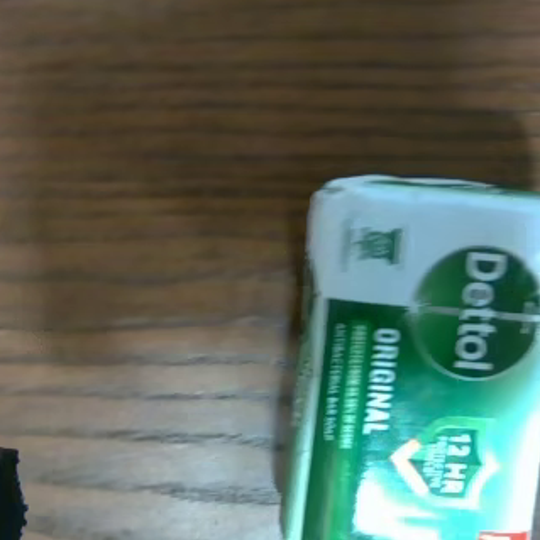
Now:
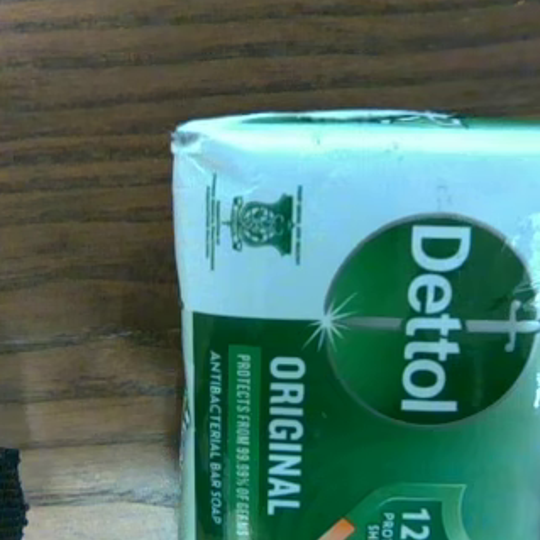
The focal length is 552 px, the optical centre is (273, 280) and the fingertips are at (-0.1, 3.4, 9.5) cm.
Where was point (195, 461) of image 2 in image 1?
[318, 396]
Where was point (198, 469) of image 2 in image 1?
[319, 402]
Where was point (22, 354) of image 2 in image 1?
[175, 329]
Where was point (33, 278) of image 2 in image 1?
[188, 275]
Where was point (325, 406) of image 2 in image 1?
[408, 362]
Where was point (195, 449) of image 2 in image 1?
[319, 388]
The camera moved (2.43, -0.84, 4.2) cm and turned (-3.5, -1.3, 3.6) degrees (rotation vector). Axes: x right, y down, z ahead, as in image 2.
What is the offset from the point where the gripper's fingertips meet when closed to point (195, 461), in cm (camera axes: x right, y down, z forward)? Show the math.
In image 1: (318, 396)
Lens distortion: small
Corrected for the turn = (318, 396) rotated by (3.5, 1.3, -3.6) degrees = (336, 358)
Parallax in x = 336 - 195 = 141 px
Pixels from centre = 336 - 273 = 63 px
Depth = (focal length * move right - pixels from centre * move ahead) / parallax = (552 * 2.43 - 63 * 4.2) / 141 = (1341.36 - 264.6) / 141 = 1076.76 / 141 = 7.6 cm
Right of the camera = (x - centre x) * depth / focal length = (195 - 273) * 7.6 / 552 = -1.1 cm
Down from the camera = (y - centre y) * depth / focal length = (461 - 280) * 7.6 / 552 = 2.5 cm
From the fingertips = (right, down, depth) - fingertips = (-1.1, 2.5, 7.6) - (-0.1, 3.4, 9.5) = (-1.0, -0.9, -1.9) cm
Between the fingers? maybe
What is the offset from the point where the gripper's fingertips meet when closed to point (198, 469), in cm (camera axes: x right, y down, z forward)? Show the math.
In image 1: (319, 402)
Lens distortion: small
Corrected for the turn = (319, 402) rotated by (3.5, 1.3, -3.6) degrees = (337, 364)
Parallax in x = 337 - 198 = 139 px
Pixels from centre = 337 - 273 = 64 px
Depth = (focal length * move right - pixels from centre * move ahead) / parallax = (552 * 2.43 - 64 * 4.2) / 139 = (1341.36 - 268.8) / 139 = 1072.56 / 139 = 7.7 cm
Right of the camera = (x - centre x) * depth / focal length = (198 - 273) * 7.7 / 552 = -1.0 cm
Down from the camera = (y - centre y) * depth / focal length = (469 - 280) * 7.7 / 552 = 2.6 cm
From the fingertips = (right, down, depth) - fingertips = (-1.0, 2.6, 7.7) - (-0.1, 3.4, 9.5) = (-0.9, -0.8, -1.8) cm
Between the fingers? maybe
